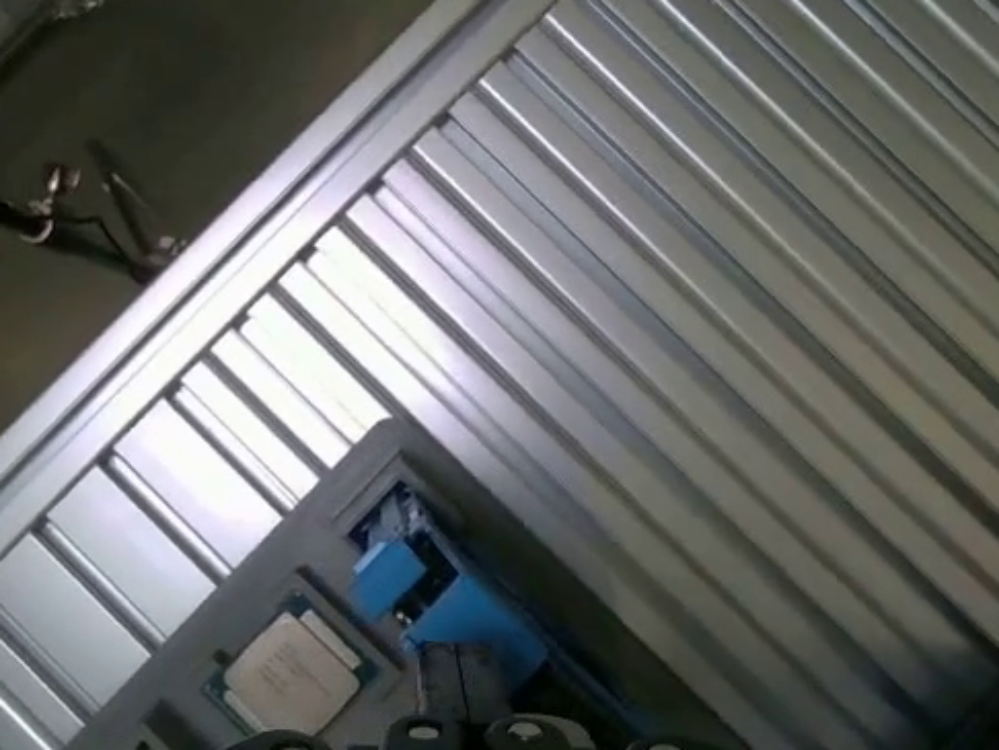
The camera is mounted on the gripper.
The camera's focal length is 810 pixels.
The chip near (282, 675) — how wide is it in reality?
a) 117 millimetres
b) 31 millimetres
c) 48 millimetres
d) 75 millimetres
c
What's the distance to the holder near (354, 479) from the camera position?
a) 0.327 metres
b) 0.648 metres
a
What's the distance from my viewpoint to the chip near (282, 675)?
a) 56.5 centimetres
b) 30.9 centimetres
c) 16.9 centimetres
b
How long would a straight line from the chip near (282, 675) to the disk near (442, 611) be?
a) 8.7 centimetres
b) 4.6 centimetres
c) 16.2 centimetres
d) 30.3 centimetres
c
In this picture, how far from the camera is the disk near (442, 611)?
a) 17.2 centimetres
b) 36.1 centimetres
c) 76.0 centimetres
a
